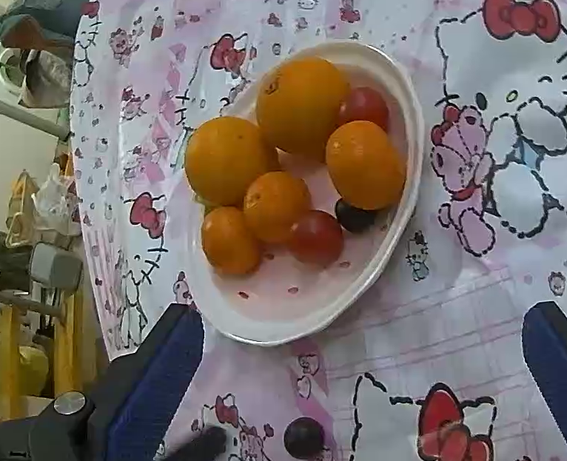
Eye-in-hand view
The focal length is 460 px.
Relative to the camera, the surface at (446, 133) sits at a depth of 22 cm.
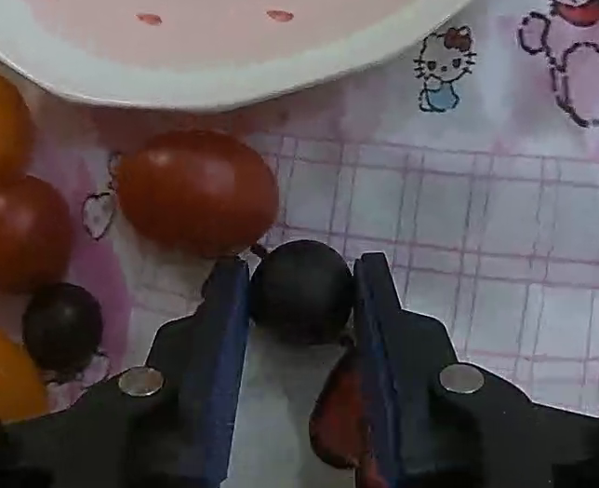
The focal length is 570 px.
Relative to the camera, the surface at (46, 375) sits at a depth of 15 cm.
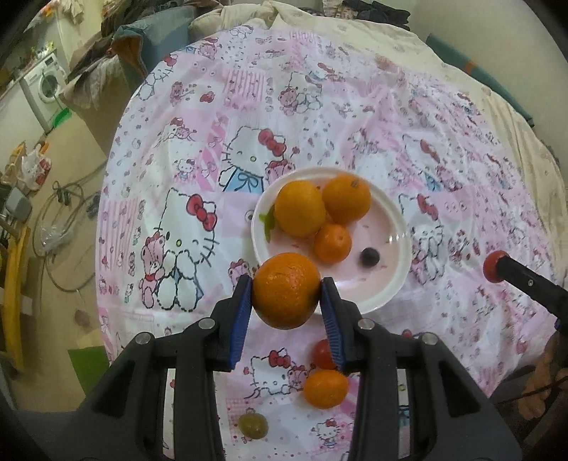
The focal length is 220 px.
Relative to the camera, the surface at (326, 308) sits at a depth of 10 cm.
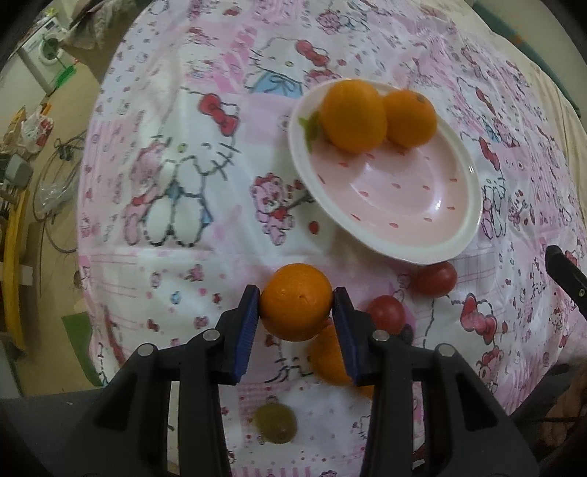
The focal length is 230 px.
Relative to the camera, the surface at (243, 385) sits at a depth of 12 cm.
